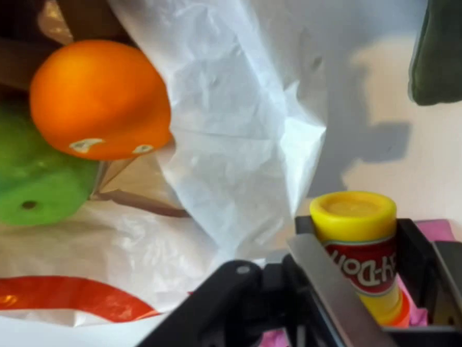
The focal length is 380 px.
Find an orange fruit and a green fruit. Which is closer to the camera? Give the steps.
Orange fruit: pixel (100, 110), depth ≈ 19.7 cm
Green fruit: pixel (25, 182), depth ≈ 21.9 cm
Depths: 19.7 < 21.9
Answer: orange fruit
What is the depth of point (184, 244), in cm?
27.1
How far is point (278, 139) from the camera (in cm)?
21.5
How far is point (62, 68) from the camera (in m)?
0.194
